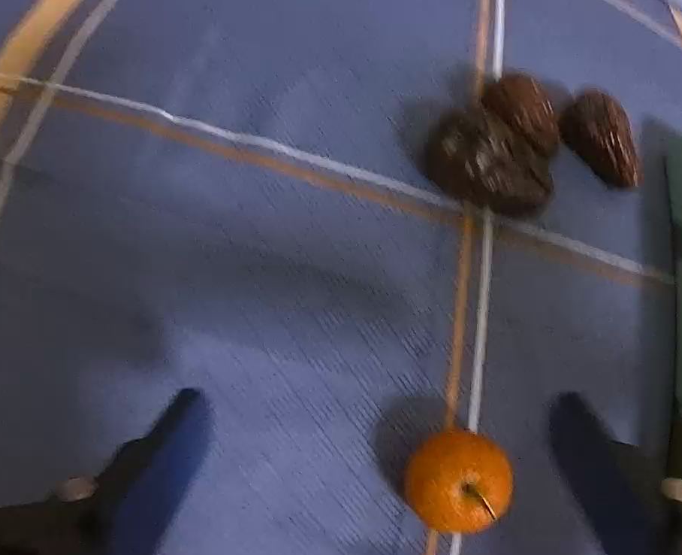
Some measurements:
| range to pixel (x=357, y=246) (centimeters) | 17 |
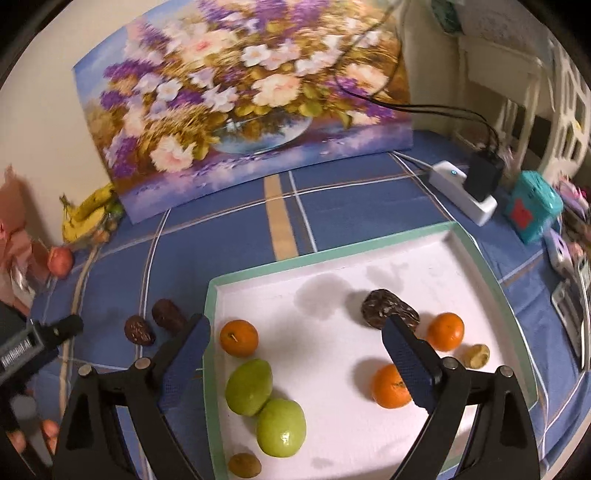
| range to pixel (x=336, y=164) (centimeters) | 37 |
